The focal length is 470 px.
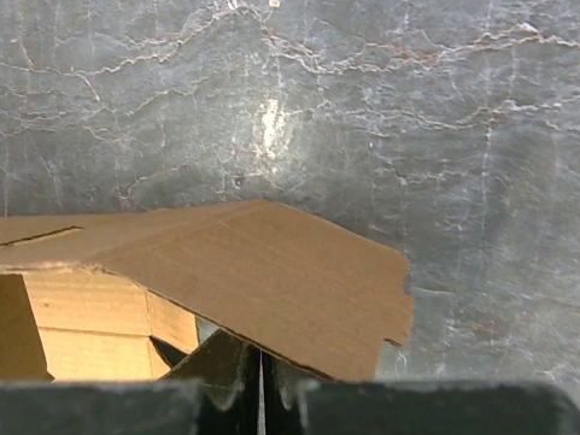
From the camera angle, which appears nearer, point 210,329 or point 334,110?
point 334,110

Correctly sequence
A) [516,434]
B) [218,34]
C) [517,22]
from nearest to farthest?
1. [516,434]
2. [517,22]
3. [218,34]

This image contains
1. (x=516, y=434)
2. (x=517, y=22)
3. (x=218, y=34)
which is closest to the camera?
(x=516, y=434)

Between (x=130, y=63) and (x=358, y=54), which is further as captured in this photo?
(x=130, y=63)

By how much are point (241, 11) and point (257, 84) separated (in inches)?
0.90

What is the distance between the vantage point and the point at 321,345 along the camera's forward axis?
3.51 inches

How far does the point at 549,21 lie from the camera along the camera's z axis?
0.13 metres

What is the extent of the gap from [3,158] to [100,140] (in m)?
0.05

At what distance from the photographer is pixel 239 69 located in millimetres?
154

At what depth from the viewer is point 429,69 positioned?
13.7 centimetres

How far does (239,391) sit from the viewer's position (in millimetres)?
72

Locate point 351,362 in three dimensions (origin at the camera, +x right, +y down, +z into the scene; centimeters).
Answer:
(1.1, 2.7, 8.7)

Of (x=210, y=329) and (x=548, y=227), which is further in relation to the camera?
(x=210, y=329)

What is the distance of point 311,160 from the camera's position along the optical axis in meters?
0.15

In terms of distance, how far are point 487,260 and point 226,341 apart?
85 mm

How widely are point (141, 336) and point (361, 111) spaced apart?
12.0 centimetres

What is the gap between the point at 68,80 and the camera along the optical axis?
0.17 m

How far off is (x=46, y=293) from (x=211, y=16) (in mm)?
132

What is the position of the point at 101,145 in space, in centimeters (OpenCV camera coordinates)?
(-7.1, -2.7, 17.6)

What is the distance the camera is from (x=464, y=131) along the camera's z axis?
5.39 inches

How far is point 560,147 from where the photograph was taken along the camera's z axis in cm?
13.0

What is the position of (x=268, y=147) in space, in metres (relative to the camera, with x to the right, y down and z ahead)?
(-0.007, -0.023, 0.156)

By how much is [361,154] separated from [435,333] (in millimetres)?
61
